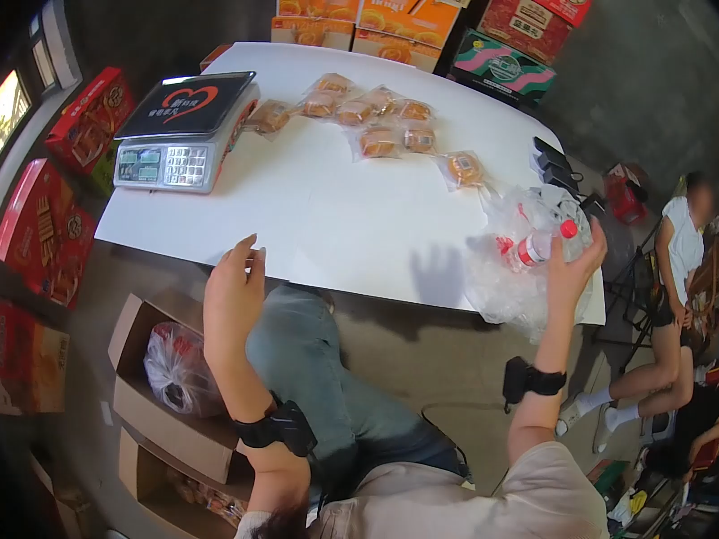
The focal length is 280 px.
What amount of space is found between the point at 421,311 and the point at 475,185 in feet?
1.656

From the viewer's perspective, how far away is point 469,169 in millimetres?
577

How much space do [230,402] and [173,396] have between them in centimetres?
54.6

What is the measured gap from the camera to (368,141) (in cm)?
56.9

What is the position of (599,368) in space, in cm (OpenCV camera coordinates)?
(128.4, 55.6, 99.7)

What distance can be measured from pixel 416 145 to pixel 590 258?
47.4 centimetres

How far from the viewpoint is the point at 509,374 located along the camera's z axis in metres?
0.336

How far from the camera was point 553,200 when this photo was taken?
587mm

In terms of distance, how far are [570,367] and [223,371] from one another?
1.395m

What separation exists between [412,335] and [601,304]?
642 millimetres

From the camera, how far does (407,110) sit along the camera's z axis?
2.080 ft

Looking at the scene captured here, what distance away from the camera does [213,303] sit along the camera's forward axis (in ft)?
0.850

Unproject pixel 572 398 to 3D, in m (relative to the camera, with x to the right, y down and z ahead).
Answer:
(0.967, 0.611, 0.890)

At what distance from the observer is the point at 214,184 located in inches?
20.54

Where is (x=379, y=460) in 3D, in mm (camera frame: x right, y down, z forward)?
(25, 298, 355)

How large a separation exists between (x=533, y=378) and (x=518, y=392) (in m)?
0.032

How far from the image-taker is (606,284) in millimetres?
1013

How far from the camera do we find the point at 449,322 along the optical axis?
3.169 feet
